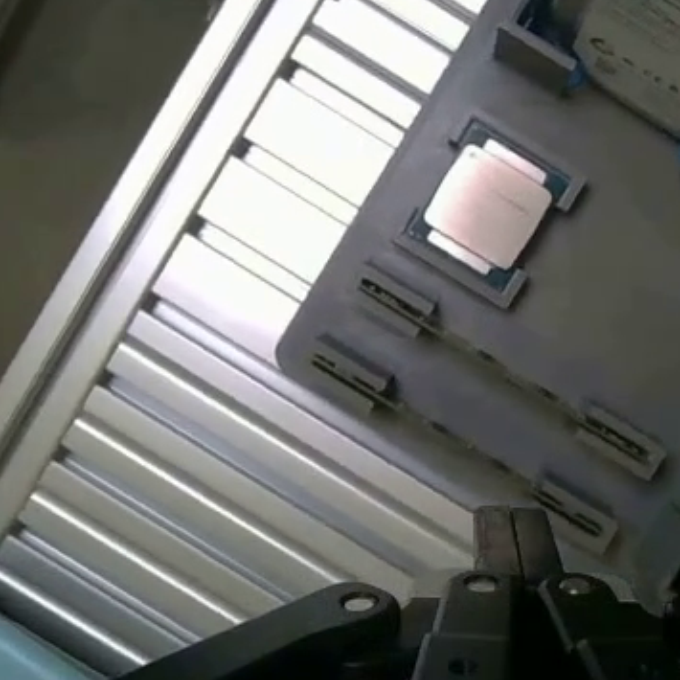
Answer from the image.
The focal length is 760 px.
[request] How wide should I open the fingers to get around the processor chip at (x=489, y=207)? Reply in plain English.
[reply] 42 millimeters wide.
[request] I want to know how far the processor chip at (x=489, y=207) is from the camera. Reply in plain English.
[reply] I'd estimate 306 millimeters.
